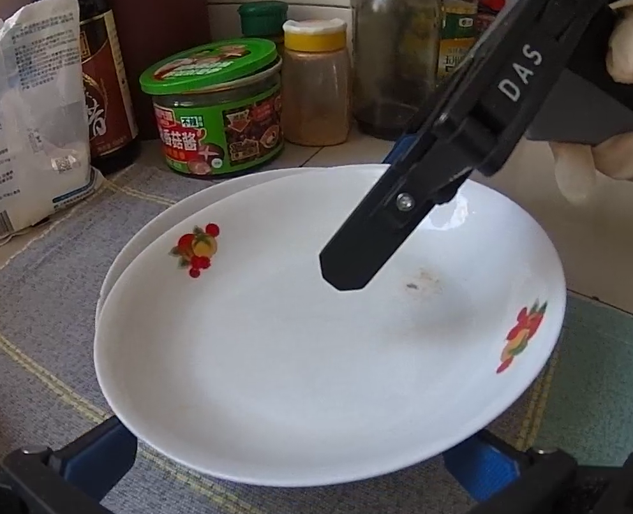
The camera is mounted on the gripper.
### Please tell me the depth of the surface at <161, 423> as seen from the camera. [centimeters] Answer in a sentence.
Relative to the camera, the surface at <161, 423> sits at a depth of 12.9 centimeters.

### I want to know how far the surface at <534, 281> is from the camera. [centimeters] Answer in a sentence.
From where the picture was taken, the surface at <534, 281> is about 15.5 centimeters away.

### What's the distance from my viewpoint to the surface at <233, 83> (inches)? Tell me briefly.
The surface at <233, 83> is at a depth of 11.8 inches.

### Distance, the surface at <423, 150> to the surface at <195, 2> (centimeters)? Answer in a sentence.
The direct distance between the surface at <423, 150> and the surface at <195, 2> works out to 35.2 centimeters.

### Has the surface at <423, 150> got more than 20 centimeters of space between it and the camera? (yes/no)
No.

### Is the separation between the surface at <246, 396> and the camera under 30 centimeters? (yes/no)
Yes.

